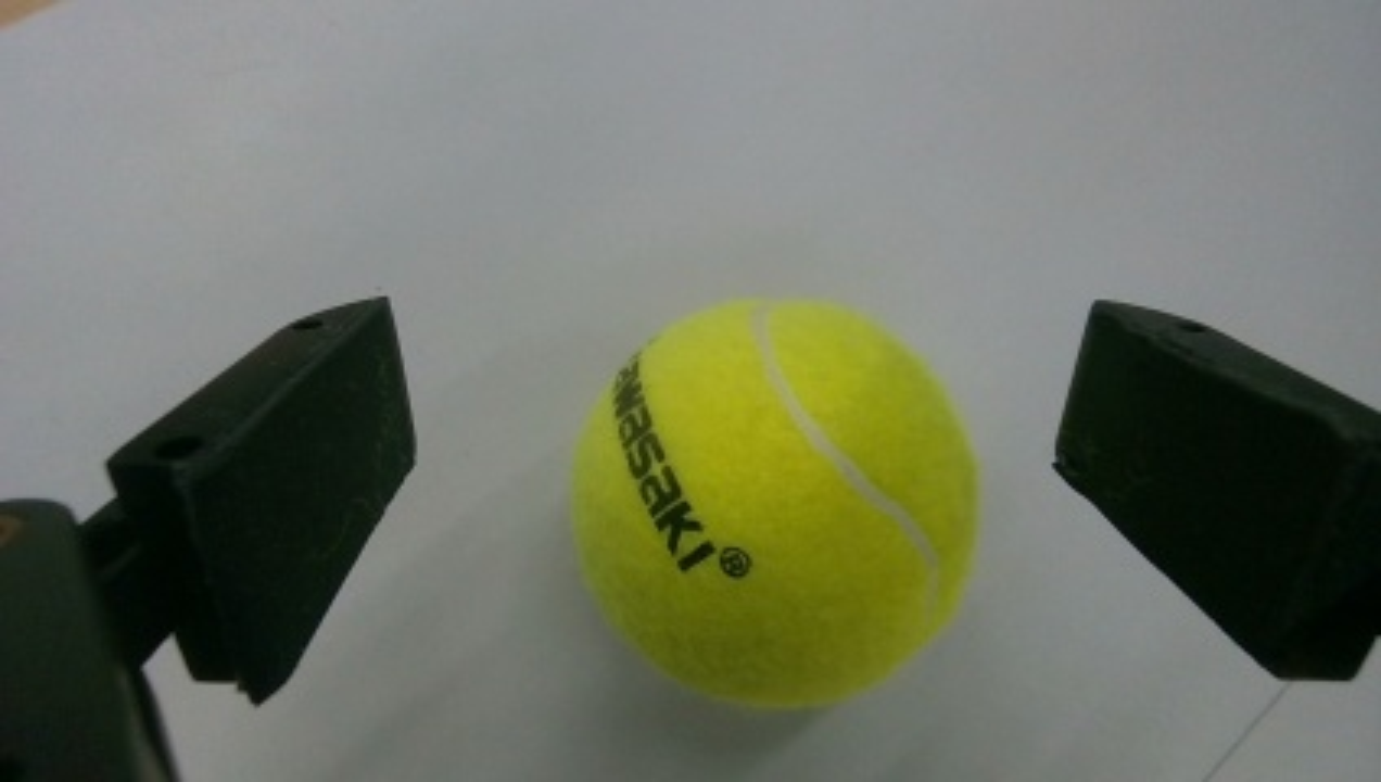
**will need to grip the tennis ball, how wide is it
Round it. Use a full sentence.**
The tennis ball is roughly 0.06 meters across.

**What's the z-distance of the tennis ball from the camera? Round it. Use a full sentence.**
Relative to the camera, the tennis ball sits at a depth of 0.09 meters.

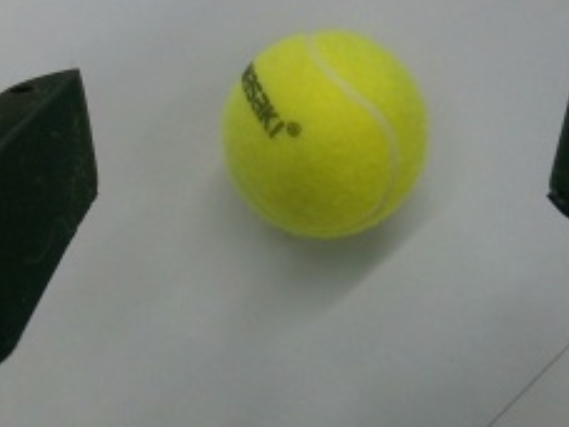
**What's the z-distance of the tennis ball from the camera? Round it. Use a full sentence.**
Relative to the camera, the tennis ball sits at a depth of 0.15 meters.

